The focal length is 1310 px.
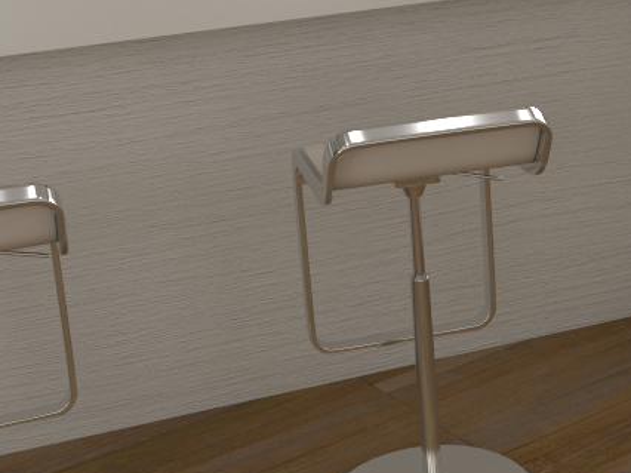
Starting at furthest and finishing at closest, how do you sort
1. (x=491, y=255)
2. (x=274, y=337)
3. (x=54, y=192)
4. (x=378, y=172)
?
1. (x=274, y=337)
2. (x=491, y=255)
3. (x=378, y=172)
4. (x=54, y=192)

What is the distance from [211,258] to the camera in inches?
121

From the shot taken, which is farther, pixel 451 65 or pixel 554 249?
pixel 554 249

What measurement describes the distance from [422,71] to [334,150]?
95 cm

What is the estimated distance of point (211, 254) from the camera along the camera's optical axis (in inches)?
121

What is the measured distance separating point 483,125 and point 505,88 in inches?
38.4

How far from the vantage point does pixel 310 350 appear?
3209 mm

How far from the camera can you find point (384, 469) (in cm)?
282

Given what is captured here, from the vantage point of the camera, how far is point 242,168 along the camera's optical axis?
3020 millimetres

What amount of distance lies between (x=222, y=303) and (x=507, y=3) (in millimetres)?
973

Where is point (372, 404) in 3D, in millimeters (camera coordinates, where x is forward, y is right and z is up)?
(3125, 135, -390)

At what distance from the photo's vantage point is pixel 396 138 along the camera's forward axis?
2174 mm

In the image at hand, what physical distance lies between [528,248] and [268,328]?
0.68 metres

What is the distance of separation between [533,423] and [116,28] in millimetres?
1258

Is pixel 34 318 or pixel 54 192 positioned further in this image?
pixel 34 318

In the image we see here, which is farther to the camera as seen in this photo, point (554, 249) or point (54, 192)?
point (554, 249)

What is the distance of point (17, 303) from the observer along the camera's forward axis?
9.75 feet

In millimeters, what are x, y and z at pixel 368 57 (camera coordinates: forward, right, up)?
(3022, 121, 415)

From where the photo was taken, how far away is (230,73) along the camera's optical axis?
116 inches

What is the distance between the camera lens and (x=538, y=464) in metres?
2.79

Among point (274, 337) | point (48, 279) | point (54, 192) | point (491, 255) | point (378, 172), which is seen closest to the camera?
point (54, 192)

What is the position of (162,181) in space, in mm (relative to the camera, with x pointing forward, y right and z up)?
(2978, -342, 124)

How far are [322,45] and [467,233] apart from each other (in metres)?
0.61
